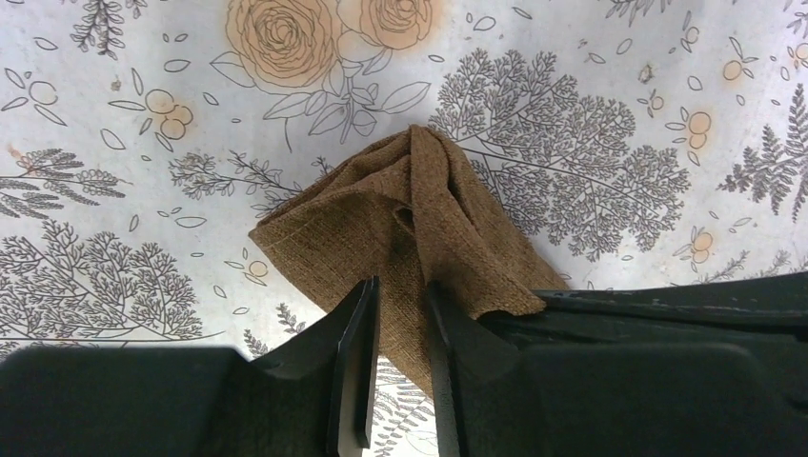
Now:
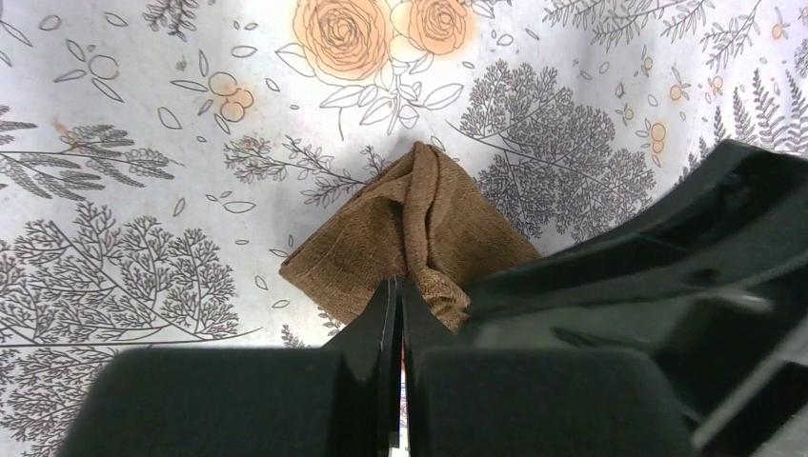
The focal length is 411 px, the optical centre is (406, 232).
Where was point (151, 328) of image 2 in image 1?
[124, 329]
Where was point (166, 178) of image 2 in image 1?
[117, 196]
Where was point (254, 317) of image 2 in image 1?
[217, 322]
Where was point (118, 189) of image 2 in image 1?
[76, 208]
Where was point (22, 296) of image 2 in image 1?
[12, 300]
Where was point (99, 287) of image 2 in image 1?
[73, 293]
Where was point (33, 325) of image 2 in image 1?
[25, 323]
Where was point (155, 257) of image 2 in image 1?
[119, 268]
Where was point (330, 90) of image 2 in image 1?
[273, 100]
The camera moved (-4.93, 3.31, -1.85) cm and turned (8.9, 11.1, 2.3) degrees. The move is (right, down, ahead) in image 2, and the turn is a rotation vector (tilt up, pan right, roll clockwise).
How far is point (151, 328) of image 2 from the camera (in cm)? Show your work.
In image 1: (124, 329)
Lens distortion: small
Corrected for the turn = (124, 329) rotated by (-8.9, -11.1, -2.3) degrees = (-30, 441)
Shift in x = -30 - 151 = -181 px
Pixels from centre = -30 - 406 = -436 px
Depth = (focal length · move right - pixels from centre · move ahead) / shift = (411 · (-4.93) - (-436) · (-1.85)) / (-181) = (-2026.23 - 806.6) / (-181) = -2832.83 / (-181) = 15.7 cm
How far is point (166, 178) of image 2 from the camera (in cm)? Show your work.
In image 1: (117, 196)
Lens distortion: small
Corrected for the turn = (117, 196) rotated by (-8.9, -11.1, -2.3) degrees = (-23, 275)
Shift in x = -23 - 166 = -189 px
Pixels from centre = -23 - 406 = -429 px
Depth = (focal length · move right - pixels from centre · move ahead) / shift = (411 · (-4.93) - (-429) · (-1.85)) / (-189) = (-2026.23 - 793.65) / (-189) = -2819.88 / (-189) = 14.9 cm
